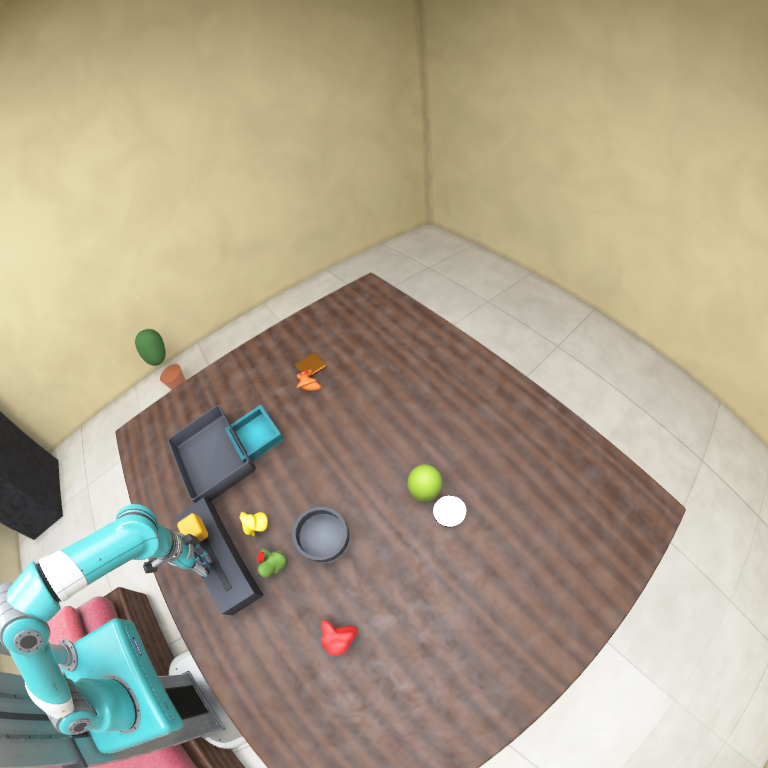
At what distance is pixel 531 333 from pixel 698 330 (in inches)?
46.90

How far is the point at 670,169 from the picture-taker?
119.4cm

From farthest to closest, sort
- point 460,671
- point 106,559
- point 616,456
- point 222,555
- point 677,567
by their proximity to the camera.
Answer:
point 677,567, point 616,456, point 222,555, point 460,671, point 106,559

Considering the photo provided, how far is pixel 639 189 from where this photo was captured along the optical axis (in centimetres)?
143.6

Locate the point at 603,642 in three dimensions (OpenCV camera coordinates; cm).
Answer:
(44.5, 52.5, 46.4)

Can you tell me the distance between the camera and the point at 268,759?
365 millimetres

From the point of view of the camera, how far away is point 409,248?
2.872 meters

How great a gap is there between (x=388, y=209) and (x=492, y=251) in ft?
3.198

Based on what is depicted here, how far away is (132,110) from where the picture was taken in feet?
3.637

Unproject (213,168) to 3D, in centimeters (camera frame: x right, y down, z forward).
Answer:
(-105.1, -132.8, 167.3)

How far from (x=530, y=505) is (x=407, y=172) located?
9.384ft

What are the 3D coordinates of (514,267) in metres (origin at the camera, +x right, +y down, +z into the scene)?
(1.068, -0.954, 2.596)

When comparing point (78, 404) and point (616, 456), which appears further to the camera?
point (78, 404)

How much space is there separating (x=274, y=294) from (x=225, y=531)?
221.8 centimetres

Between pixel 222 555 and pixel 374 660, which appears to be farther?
pixel 222 555

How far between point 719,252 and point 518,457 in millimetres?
1886

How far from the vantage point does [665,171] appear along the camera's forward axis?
1.227 m

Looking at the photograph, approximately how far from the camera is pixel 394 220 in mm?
2887

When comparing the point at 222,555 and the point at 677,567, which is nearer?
the point at 222,555

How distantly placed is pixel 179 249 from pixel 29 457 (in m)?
1.779

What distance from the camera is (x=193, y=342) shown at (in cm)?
232.8

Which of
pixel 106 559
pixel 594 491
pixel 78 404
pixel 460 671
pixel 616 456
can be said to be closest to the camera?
pixel 106 559

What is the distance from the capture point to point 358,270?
8.891 ft
